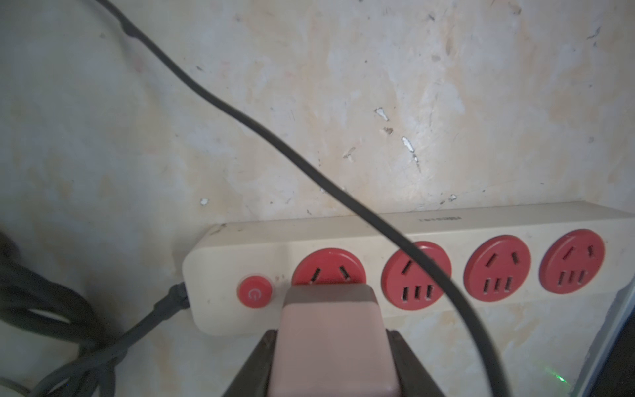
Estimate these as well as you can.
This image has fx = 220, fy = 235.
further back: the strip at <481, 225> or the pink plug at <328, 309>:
strip
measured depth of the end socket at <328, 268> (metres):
0.100
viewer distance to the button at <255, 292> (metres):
0.100
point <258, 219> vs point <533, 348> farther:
point <533, 348>
